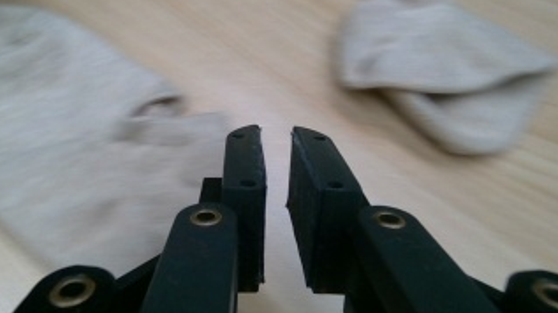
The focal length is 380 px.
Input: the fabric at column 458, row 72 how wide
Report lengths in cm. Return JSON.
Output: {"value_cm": 9.4}
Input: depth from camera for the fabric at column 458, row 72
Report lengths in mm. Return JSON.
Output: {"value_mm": 163}
